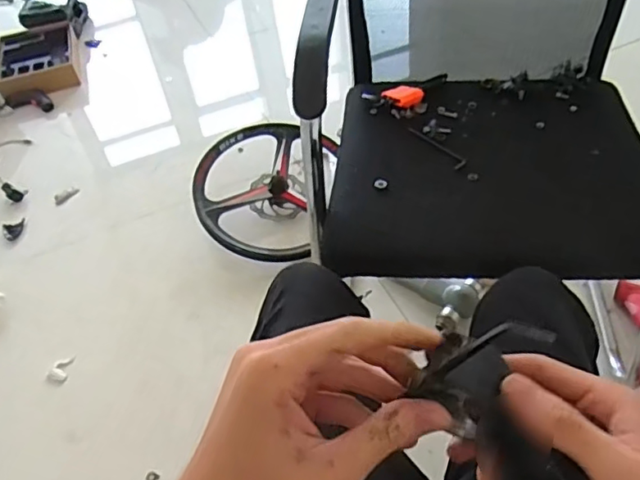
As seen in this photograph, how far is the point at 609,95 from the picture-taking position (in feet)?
3.091

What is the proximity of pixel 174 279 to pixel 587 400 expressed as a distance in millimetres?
1255

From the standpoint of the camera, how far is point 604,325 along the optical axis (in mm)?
1153

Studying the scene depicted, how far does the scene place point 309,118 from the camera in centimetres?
74.7

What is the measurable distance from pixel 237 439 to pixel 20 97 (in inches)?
78.32

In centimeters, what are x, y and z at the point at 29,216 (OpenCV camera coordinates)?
(-76.3, -6.2, 157.8)

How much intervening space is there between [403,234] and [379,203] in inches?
2.23

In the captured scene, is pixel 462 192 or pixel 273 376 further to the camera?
pixel 462 192

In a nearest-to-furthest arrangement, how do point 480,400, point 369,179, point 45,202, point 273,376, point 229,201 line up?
point 273,376
point 480,400
point 369,179
point 229,201
point 45,202

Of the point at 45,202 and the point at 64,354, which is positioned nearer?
the point at 64,354

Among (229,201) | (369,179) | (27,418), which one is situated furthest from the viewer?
(229,201)

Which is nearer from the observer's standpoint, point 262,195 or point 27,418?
point 27,418

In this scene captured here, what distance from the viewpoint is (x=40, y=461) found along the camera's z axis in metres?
1.108

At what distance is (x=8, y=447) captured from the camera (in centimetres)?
111.6

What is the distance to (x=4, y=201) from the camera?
1616mm

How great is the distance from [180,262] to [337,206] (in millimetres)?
770

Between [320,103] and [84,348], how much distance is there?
32.14 inches

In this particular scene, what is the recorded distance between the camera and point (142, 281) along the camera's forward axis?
1.427m

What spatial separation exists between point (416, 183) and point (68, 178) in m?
1.254

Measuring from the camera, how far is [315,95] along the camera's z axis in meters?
0.747

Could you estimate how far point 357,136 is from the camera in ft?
3.085

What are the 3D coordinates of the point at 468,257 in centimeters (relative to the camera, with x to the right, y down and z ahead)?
(20.5, 2.4, 80.4)

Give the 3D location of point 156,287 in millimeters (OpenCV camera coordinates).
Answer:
(-389, 114, 1419)
